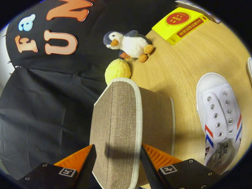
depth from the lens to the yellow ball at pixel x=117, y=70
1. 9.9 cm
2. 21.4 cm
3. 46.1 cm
3. 46.1 cm
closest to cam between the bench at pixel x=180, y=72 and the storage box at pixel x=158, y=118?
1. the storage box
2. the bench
1. the storage box
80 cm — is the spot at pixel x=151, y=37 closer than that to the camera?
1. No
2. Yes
2. Yes
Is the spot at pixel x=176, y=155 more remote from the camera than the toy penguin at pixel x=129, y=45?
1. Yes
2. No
2. No
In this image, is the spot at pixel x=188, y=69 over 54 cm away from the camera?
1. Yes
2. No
2. No
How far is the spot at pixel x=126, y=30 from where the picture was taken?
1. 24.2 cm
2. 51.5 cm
2. 51.5 cm
